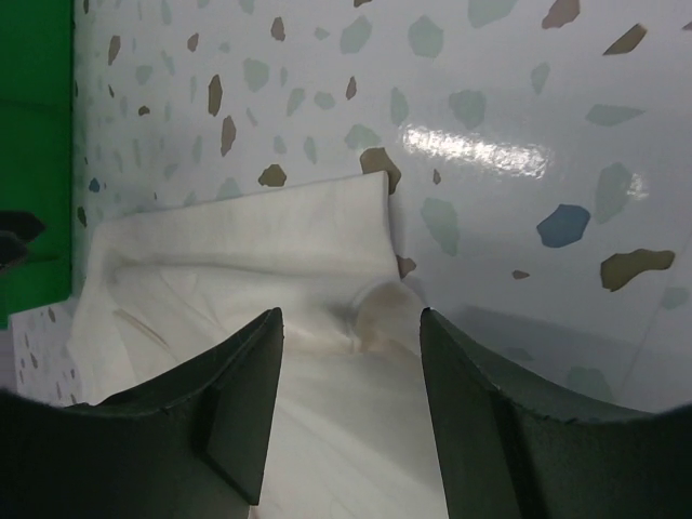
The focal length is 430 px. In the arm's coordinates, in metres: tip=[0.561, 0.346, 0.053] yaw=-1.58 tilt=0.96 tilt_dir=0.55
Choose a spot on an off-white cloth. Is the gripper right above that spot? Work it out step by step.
Off-white cloth: at (178, 278)
Where the gripper would land: (378, 309)
Error right in the image ≈ -0.138 m
Error up in the image ≈ 0.000 m
Image right, in the arm's axes = (cos(yaw), sin(yaw)) = (cos(-1.58), sin(-1.58)) = (-0.009, -1.000)
Image up, in the arm's axes = (-sin(yaw), cos(yaw)) = (1.000, -0.009)
Move = error right · image right + error up · image up = -0.138 · (-0.009, -1.000) + 0.000 · (1.000, -0.009) = (0.001, 0.138) m
New position = tip + move = (0.561, 0.346) + (0.001, 0.138) = (0.562, 0.484) m
Distance to move = √(0.001² + 0.138²) = 0.138 m
Lined up (within 0.02 m)? 0.138 ≥ 0.02, so no
